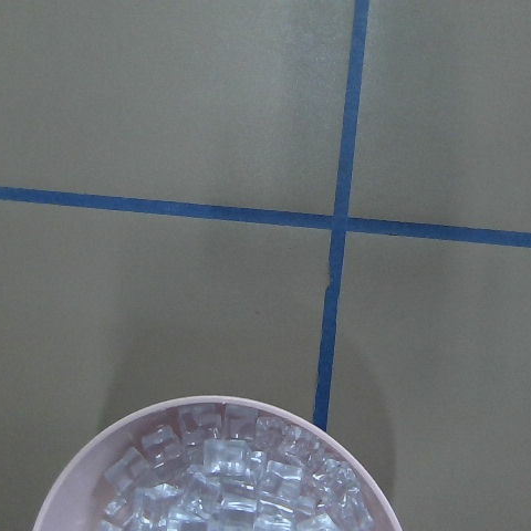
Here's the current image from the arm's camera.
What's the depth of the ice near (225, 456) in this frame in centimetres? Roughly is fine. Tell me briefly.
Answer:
About 29 cm from the camera.
